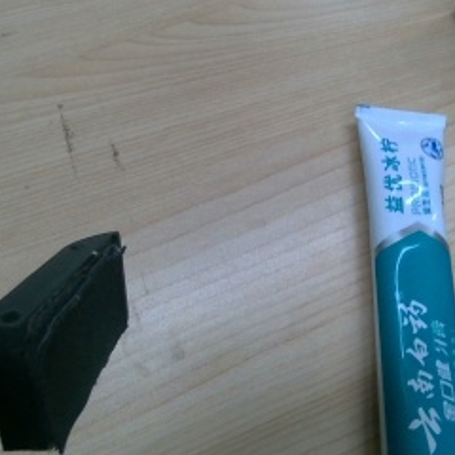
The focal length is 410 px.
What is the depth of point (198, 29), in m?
0.23
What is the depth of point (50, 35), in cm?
22.3
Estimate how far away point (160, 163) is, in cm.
20.1
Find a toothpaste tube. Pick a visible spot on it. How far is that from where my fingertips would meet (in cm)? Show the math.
Where the fingertips would meet: pixel (289, 254), depth ~ 11.4 cm
Toothpaste tube: pixel (419, 359), depth ~ 15.4 cm
Forward = object depth - fingertip depth = 15.4 - 11.4 = 4.0 cm
Right of the fingertips ~ 5.3 cm
Down from the fingertips ~ 4.2 cm
Total distance = sqrt(forward**2 + right**2 + down**2) = sqrt(4.0**2 + 5.3**2 + 4.2**2) = 7.9 cm
